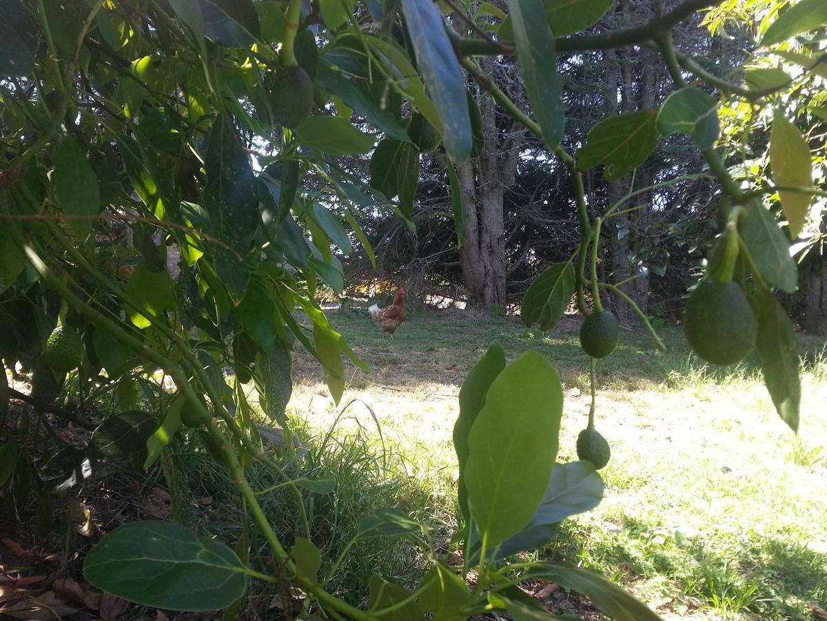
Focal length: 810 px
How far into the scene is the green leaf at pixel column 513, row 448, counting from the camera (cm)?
67.2 centimeters
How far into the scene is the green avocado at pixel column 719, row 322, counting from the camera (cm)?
58.8 centimeters
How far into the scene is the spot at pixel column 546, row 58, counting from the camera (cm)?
55.5 centimeters
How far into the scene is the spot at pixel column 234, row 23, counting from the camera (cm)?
81.1 centimeters
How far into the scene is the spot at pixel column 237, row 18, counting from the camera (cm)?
80.9 centimeters
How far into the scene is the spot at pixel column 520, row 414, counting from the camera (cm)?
66.6 centimeters
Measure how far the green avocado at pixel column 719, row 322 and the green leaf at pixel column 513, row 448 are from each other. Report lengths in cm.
19.4 centimeters
